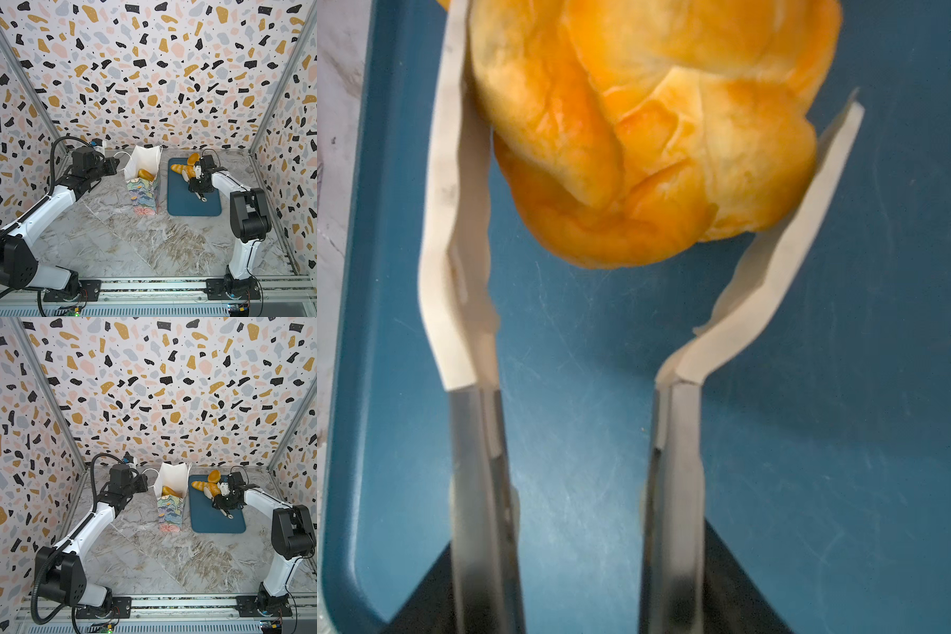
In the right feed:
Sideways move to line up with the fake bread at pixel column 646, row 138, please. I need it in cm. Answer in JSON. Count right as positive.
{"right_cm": 1.5}
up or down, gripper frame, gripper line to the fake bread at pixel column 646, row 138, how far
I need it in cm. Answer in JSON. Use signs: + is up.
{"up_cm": 8.5}
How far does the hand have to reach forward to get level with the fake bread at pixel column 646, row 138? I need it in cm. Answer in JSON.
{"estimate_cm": 2.7}
